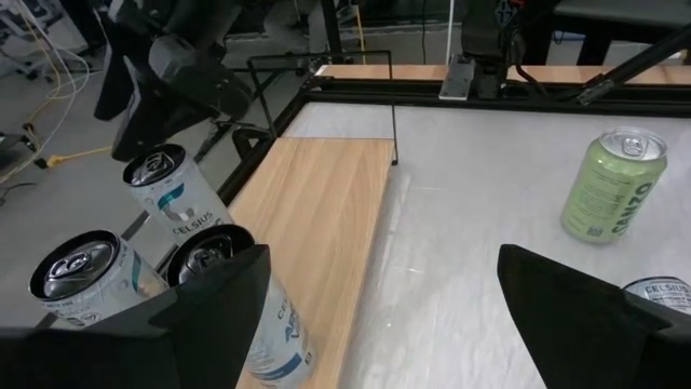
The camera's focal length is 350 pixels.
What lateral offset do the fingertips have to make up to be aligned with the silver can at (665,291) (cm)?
Around 26.1 cm to the right.
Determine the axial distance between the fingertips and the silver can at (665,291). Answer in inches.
I'd say 6.1 in.
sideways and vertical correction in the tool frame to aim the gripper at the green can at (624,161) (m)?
You'd move 0.249 m to the right and 0.023 m down.
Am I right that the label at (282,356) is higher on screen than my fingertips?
No.
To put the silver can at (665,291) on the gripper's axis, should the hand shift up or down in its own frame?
It's down.
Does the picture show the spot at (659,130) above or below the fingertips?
The spot at (659,130) appears above the fingertips in the picture.
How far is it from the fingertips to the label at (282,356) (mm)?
Looks like 182 mm.
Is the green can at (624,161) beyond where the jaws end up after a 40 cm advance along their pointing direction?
No.
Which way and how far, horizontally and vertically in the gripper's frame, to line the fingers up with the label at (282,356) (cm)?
To line the gripper up with the label at (282,356) in its own frame, it should move 5.9 cm to the left and 13.9 cm down.
